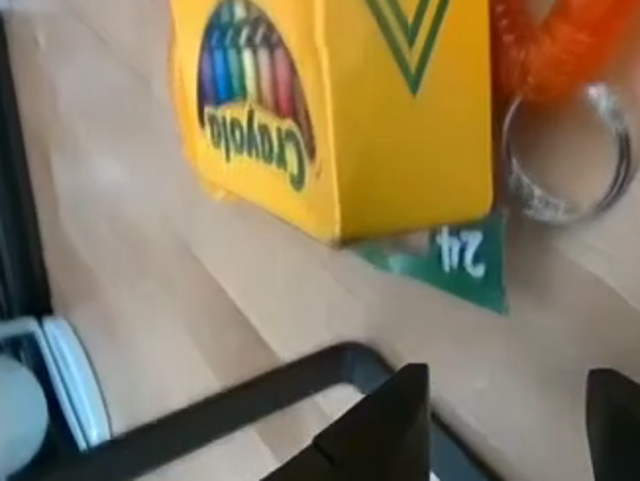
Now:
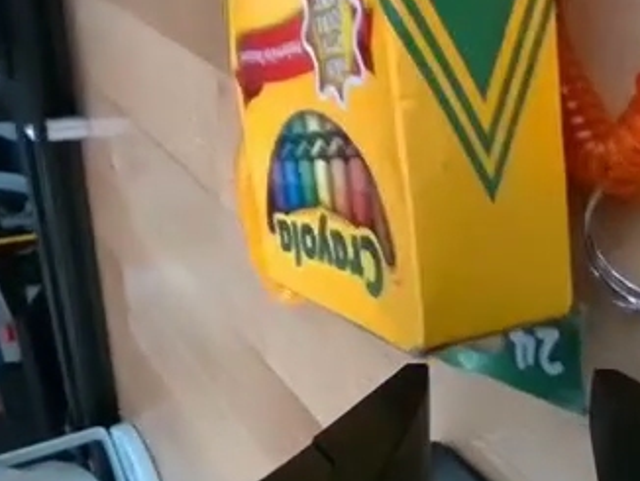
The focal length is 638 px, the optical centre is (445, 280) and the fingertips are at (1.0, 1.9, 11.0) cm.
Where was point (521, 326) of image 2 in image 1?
[444, 227]
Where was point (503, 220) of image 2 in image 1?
[424, 116]
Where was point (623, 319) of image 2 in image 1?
[532, 226]
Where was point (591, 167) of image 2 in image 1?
[513, 74]
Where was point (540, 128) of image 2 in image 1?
[465, 23]
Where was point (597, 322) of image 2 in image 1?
[514, 228]
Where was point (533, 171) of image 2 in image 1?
[456, 66]
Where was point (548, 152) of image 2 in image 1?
[472, 47]
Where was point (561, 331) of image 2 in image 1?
[485, 235]
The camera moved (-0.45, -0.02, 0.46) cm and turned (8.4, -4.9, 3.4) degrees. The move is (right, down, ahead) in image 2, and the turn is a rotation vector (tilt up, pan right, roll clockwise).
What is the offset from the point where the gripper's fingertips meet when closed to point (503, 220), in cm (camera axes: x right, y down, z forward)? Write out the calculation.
Match in image 1: (424, 116)
Lens distortion: small
With the camera's turn undone = (424, 116) rotated by (-8.4, 4.9, -3.4) degrees = (472, 213)
Parallax in x = 472 − 503 = -31 px
Pixels from centre = 472 − 445 = 27 px
Depth = (focal length × move right − pixels from centre × move ahead) / parallax = (638 × (-0.45) − 27 × 0.46) / (-31) = (-287.1 − 12.42) / (-31) = -299.52 / (-31) = 9.7 cm
Right of the camera = (x − centre x) × depth / focal length = (503 − 445) × 9.7 / 638 = 0.9 cm
Down from the camera = (y − centre y) × depth / focal length = (220 − 280) × 9.7 / 638 = -0.9 cm
Offset = (right, down, depth) − fingertips = (0.9, -0.9, 9.7) − (1.0, 1.9, 11.0) = (-0.1, -2.8, -1.3) cm
Between the fingers? no
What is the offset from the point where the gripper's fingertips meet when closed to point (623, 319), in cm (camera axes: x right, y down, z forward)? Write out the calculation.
Match in image 1: (532, 226)
Lens distortion: small
With the camera's turn undone = (532, 226) rotated by (-8.4, 4.9, -3.4) degrees = (588, 313)
Parallax in x = 588 − 623 = -35 px
Pixels from centre = 588 − 445 = 143 px
Depth = (focal length × move right − pixels from centre × move ahead) / parallax = (638 × (-0.45) − 143 × 0.46) / (-35) = (-287.1 − 65.78) / (-35) = -352.88 / (-35) = 10.1 cm
Right of the camera = (x − centre x) × depth / focal length = (623 − 445) × 10.1 / 638 = 2.8 cm
Down from the camera = (y − centre y) × depth / focal length = (319 − 280) × 10.1 / 638 = 0.6 cm
Offset = (right, down, depth) − fingertips = (2.8, 0.6, 10.1) − (1.0, 1.9, 11.0) = (1.8, -1.3, -0.9) cm
Between the fingers? maybe
